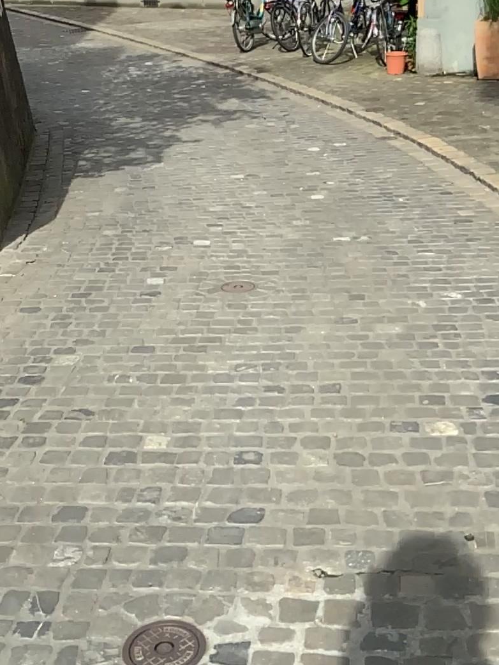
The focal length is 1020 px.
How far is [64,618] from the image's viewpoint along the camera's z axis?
8.16ft

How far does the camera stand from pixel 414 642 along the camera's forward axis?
2.34m

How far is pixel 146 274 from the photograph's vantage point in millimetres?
4928

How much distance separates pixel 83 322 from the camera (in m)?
4.36

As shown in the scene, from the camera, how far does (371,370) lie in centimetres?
376

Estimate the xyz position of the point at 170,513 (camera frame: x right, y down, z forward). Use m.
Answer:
(-0.22, 0.50, 2.90)

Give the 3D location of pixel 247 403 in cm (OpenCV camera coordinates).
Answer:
(-1, 24, 355)

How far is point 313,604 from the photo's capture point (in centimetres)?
249

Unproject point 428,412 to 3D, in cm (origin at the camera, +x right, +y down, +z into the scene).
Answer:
(58, 26, 340)

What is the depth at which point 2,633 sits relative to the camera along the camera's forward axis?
2.45 metres

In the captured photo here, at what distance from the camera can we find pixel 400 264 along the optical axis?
4.90 m

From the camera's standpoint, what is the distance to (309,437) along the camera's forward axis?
329 centimetres
